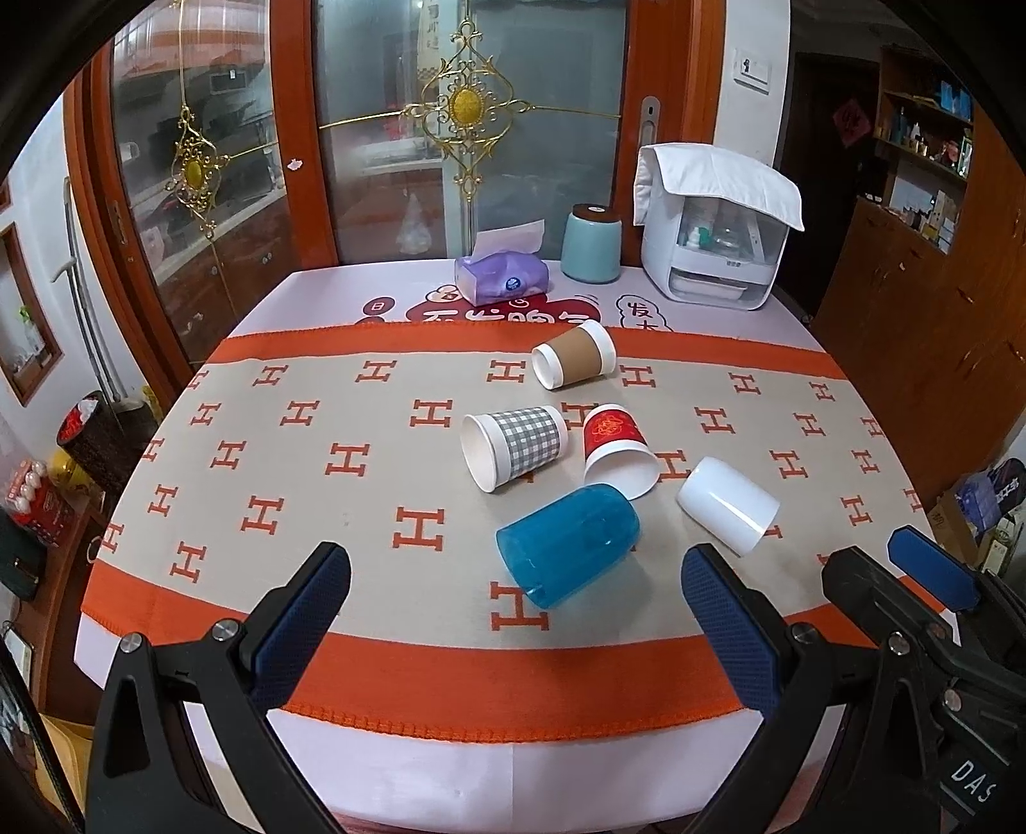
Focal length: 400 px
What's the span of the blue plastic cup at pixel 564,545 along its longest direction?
~10.9 cm
